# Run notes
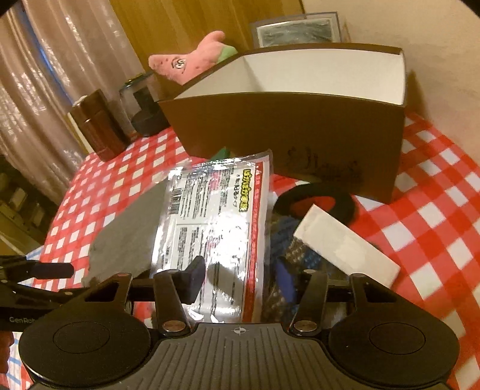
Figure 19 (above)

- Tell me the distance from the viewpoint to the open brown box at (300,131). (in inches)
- Looks like 8.3 inches.
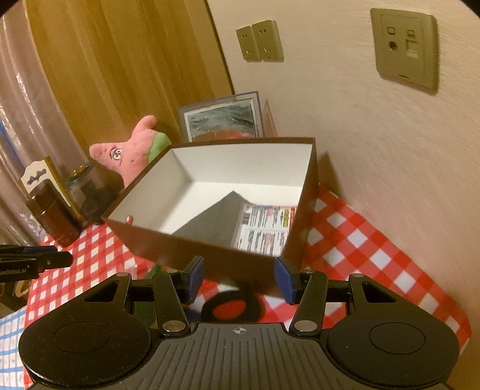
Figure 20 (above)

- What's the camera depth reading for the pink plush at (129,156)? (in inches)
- About 20.4 inches.
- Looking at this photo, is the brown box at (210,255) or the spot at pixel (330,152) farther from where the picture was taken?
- I think the spot at pixel (330,152).
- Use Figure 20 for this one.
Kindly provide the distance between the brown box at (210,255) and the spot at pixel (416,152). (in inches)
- Best guess: 11.3 inches.
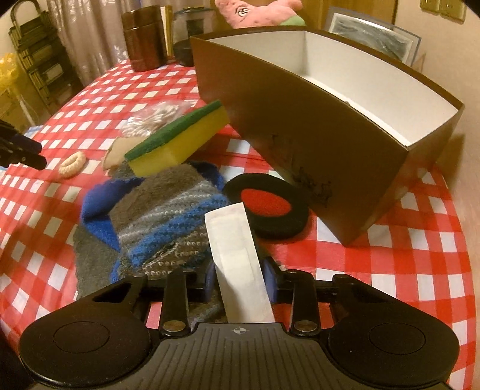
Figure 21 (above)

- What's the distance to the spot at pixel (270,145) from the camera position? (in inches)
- 9.0 inches.
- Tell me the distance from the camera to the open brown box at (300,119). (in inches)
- Close to 6.5 inches.
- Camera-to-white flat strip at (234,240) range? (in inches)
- The depth is 5.0 inches.
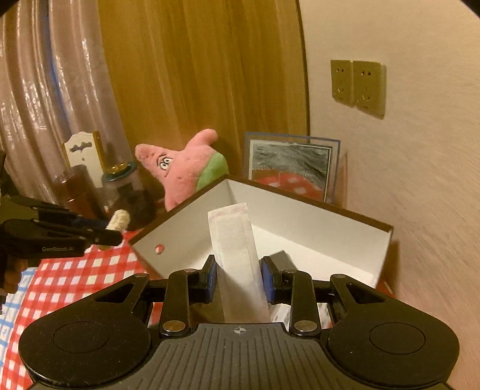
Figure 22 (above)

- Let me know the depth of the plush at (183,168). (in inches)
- Around 19.3 inches.
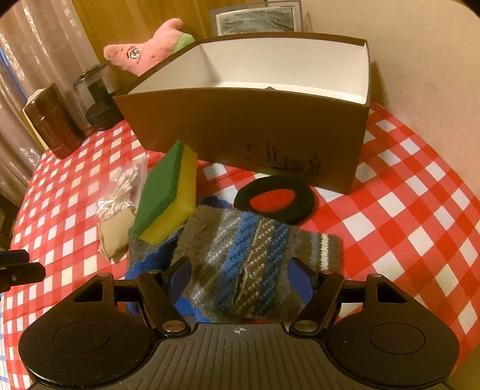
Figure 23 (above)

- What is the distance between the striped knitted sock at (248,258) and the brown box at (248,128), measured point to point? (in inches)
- Estimated: 5.1 inches.
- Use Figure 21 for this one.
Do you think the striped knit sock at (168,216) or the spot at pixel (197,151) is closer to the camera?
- It's the striped knit sock at (168,216).
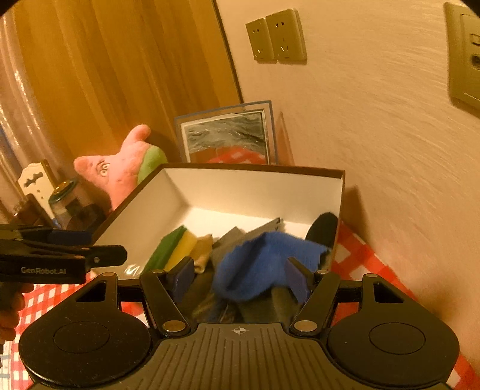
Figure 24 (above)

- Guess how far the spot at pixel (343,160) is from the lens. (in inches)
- I'd estimate 11.9 inches.
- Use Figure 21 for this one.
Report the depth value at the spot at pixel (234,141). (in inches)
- About 11.1 inches.
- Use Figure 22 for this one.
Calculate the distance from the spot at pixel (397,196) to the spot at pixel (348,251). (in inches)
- Best guess: 4.9 inches.
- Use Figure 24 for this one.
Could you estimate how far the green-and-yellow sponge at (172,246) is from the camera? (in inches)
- Depth: 12.2 inches.
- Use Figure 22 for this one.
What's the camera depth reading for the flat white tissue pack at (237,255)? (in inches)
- I'd say 5.0 inches.
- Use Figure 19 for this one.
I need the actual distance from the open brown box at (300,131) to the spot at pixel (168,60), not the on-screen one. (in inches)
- Somewhere around 18.6 inches.
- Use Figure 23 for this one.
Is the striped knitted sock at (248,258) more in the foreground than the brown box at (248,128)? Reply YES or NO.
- YES
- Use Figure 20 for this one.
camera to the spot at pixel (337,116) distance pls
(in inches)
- I'd estimate 12.4 inches.
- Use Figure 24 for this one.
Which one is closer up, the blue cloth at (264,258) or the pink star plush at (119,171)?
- I'd say the blue cloth.
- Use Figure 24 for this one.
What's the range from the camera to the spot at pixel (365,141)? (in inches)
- Approximately 9.5 inches.
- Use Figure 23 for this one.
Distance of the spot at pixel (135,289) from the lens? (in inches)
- Roughly 3.3 inches.
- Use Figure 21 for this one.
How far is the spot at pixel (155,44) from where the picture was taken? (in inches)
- Its depth is about 17.7 inches.
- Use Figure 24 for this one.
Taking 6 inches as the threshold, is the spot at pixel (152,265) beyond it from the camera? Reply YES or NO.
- YES
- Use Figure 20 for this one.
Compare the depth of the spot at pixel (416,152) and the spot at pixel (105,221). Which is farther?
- The spot at pixel (105,221) is the more distant one.
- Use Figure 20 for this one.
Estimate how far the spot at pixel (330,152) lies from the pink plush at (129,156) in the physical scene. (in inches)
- About 18.5 inches, straight-line.
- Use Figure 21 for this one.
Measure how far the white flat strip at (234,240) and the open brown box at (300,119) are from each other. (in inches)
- I'd say 4.3 inches.
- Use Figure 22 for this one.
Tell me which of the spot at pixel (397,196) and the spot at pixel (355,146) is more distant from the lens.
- The spot at pixel (355,146) is more distant.
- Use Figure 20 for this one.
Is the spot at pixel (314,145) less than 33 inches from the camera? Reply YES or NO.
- YES
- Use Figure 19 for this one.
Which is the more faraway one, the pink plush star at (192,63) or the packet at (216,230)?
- The pink plush star, it's more distant.
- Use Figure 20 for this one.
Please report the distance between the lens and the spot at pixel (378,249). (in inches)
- It's 11.9 inches away.
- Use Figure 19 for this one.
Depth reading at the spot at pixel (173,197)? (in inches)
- Looks like 8.4 inches.
